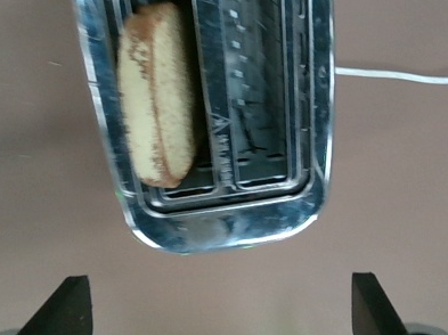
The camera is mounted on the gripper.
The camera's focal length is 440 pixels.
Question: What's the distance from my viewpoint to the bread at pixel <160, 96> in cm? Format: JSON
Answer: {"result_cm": 24}

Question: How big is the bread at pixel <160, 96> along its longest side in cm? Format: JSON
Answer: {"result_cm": 11}

